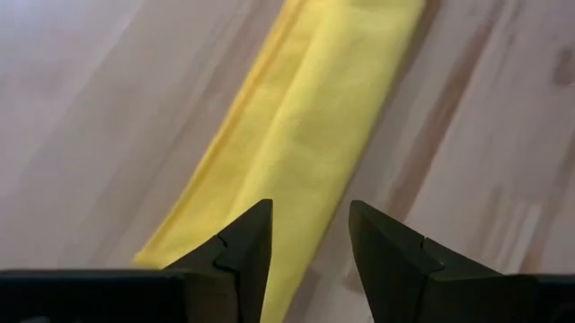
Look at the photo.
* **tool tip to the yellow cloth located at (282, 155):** 3.2 inches
